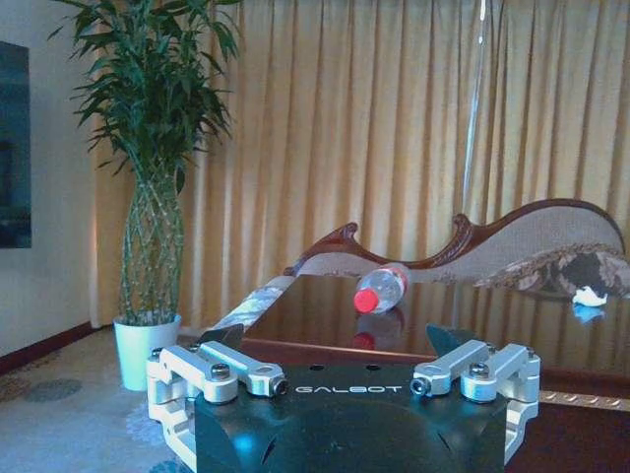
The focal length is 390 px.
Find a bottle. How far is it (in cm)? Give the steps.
Position in the image: (381, 288)
Edge pixels: (373, 271), (391, 307)
Apparent size = √((391 - 373)² + (307 - 271)²) = 40 px
Real size ≈ 6.2 cm
Distance = focal length × real size / apparent size = 390 × 6.2 / 40 = 60.5 cm
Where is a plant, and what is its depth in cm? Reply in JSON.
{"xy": [152, 94], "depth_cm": 182.4}
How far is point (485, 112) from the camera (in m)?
2.428
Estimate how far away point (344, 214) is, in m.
2.557
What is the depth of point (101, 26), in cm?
221.3
